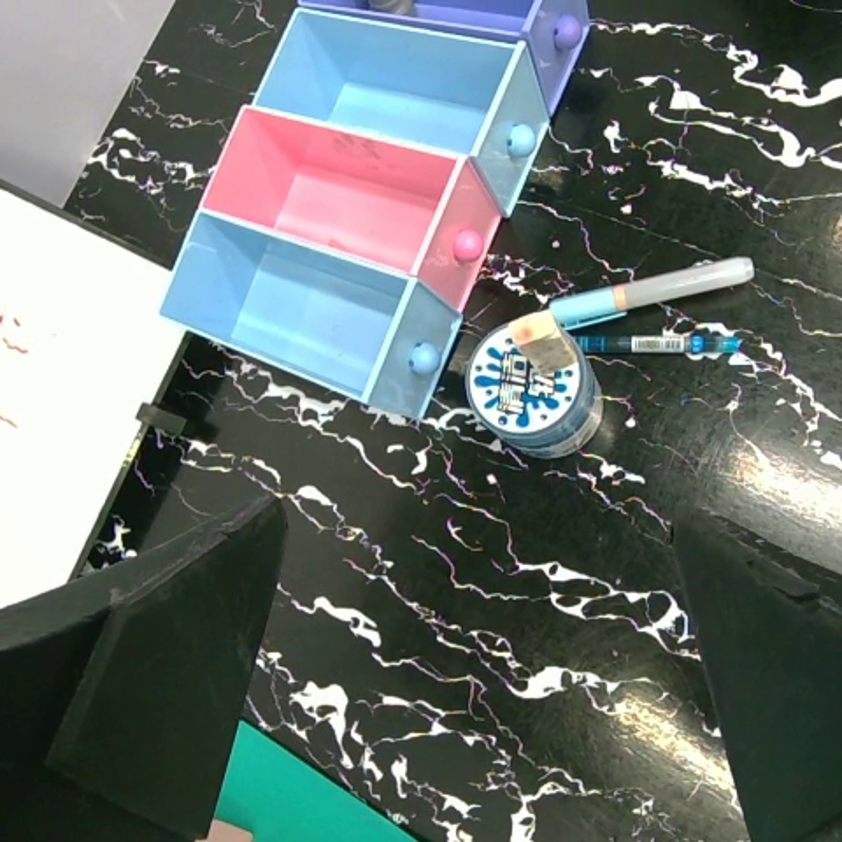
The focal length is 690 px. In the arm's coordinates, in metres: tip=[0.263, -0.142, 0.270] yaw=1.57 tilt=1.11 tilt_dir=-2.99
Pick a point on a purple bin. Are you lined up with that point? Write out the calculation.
Purple bin: pixel (551, 27)
Where the gripper would land if lowered vertically: (611, 558)
Offset right in the image ≈ -0.019 m
Offset up in the image ≈ 0.313 m
Image right, in the arm's axes = (cos(yaw), sin(yaw)) = (cos(1.57), sin(1.57)) = (0.001, 1.000)
Image up, in the arm's axes = (-sin(yaw), cos(yaw)) = (-1.000, 0.001)
Move = offset right × image right + offset up × image up = -0.019 × (0.001, 1.000) + 0.313 × (-1.000, 0.001) = (-0.313, -0.019) m
Goal = tip + move = (0.263, -0.142) + (-0.313, -0.019) = (-0.050, -0.161) m
Length of the move = √((-0.313)² + (-0.019)²) = 0.314 m
Lined up (within 0.02 m)? 0.314 ≥ 0.02, so no
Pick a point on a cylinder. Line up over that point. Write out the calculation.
Cylinder: pixel (548, 416)
Where the gripper would land if lowered vertically: (611, 558)
Offset right in the image ≈ -0.022 m
Offset up in the image ≈ 0.068 m
Image right, in the arm's axes = (cos(yaw), sin(yaw)) = (cos(1.57), sin(1.57)) = (0.001, 1.000)
Image up, in the arm's axes = (-sin(yaw), cos(yaw)) = (-1.000, 0.001)
Move = offset right × image right + offset up × image up = -0.022 × (0.001, 1.000) + 0.068 × (-1.000, 0.001) = (-0.068, -0.022) m
Goal = tip + move = (0.263, -0.142) + (-0.068, -0.022) = (0.195, -0.164) m
Length of the move = √((-0.068)² + (-0.022)²) = 0.071 m
Lined up already (within 0.02 m)? 0.071 ≥ 0.02, so no
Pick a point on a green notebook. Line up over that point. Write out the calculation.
Green notebook: pixel (276, 797)
Where the gripper would land if lowered vertically: (611, 558)
Offset right in the image ≈ -0.207 m
Offset up in the image ≈ -0.145 m
Image right, in the arm's axes = (cos(yaw), sin(yaw)) = (cos(1.57), sin(1.57)) = (0.001, 1.000)
Image up, in the arm's axes = (-sin(yaw), cos(yaw)) = (-1.000, 0.001)
Move = offset right × image right + offset up × image up = -0.207 × (0.001, 1.000) + (-0.145) × (-1.000, 0.001) = (0.145, -0.207) m
Goal = tip + move = (0.263, -0.142) + (0.145, -0.207) = (0.408, -0.349) m
Length of the move = √(0.145² + (-0.207)²) = 0.253 m
Lined up already (within 0.02 m)? 0.253 ≥ 0.02, so no
